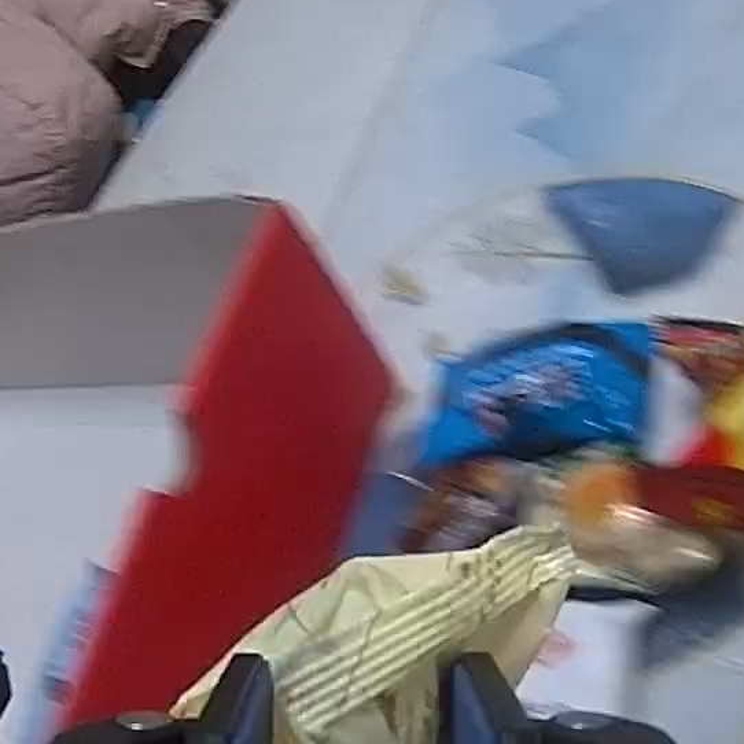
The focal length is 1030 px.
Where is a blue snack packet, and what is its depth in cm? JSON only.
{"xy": [571, 386], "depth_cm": 34.7}
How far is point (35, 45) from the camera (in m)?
1.023
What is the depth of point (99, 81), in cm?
101.9
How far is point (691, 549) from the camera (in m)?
0.301
